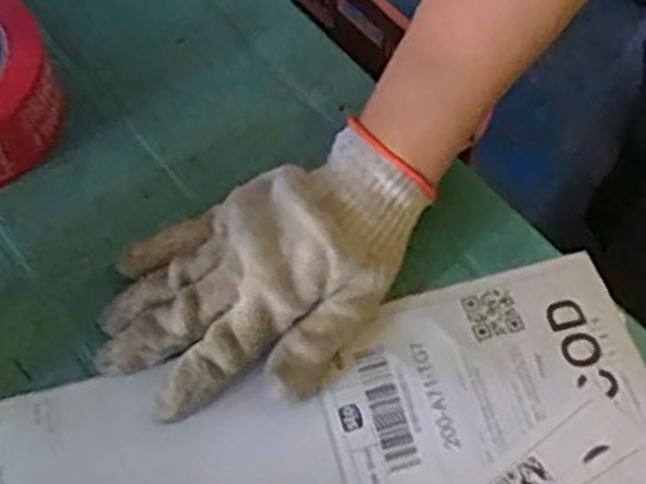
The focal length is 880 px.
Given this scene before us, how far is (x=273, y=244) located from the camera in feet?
1.340

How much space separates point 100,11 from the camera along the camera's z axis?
0.537 meters

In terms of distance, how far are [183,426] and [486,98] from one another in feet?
0.675

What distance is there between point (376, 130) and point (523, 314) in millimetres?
116

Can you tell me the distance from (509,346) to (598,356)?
43 mm

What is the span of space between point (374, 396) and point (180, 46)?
24.8 cm

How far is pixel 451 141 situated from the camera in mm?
415

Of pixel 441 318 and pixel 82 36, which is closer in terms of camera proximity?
pixel 441 318

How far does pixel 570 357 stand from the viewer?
0.418m

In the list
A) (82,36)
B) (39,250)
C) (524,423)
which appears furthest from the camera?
(82,36)

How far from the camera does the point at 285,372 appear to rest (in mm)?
398

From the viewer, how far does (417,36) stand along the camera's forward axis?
0.415m

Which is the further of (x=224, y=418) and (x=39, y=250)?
(x=39, y=250)

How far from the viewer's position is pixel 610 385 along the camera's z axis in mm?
407

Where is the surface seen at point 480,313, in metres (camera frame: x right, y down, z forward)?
(0.078, 0.035, 0.431)

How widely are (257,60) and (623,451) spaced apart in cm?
30.1

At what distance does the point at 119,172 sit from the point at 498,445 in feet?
0.802

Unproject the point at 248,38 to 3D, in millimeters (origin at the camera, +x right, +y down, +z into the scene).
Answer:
(-45, -124, 537)

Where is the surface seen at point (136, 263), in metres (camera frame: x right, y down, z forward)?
(-0.090, 0.010, 0.437)

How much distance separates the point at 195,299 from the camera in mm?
413

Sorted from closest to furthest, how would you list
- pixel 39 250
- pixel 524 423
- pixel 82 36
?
pixel 524 423 → pixel 39 250 → pixel 82 36

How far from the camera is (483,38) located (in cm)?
39.5

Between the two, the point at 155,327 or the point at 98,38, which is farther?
the point at 98,38
